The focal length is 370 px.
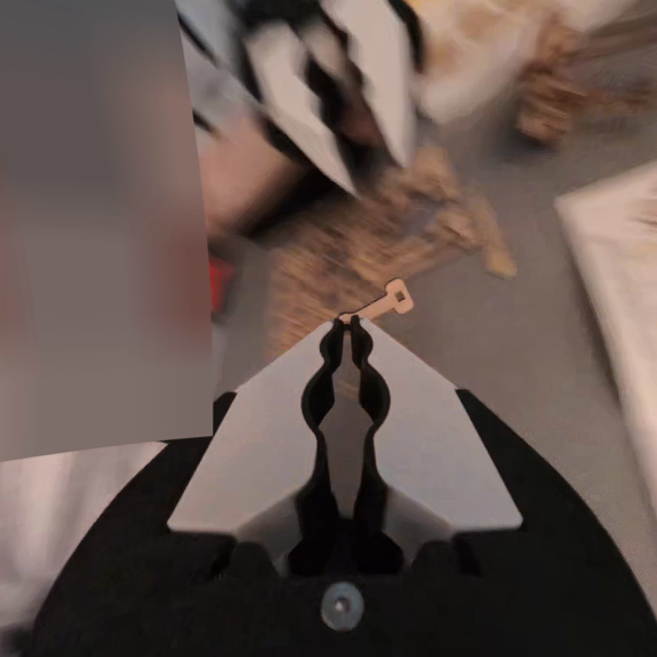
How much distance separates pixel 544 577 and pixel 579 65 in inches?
14.41

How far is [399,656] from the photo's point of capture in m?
0.042

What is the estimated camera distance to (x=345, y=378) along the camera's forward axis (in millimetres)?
270

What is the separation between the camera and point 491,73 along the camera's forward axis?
1.071 feet

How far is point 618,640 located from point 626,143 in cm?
28.3

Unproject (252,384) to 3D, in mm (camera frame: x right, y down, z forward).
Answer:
(-20, 16, 98)

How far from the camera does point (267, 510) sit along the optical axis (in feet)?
0.214

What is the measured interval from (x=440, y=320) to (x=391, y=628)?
0.713ft

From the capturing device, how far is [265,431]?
0.083m

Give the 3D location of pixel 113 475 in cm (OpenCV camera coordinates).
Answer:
(-17.5, 12.2, 30.3)

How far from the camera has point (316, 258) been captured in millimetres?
362

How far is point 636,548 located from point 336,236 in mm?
308

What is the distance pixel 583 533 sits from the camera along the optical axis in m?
0.058

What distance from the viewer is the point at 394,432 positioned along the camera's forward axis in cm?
8.1

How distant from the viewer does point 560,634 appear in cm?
4.3

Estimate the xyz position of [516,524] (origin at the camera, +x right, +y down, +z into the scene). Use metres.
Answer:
(0.033, 0.035, 0.060)
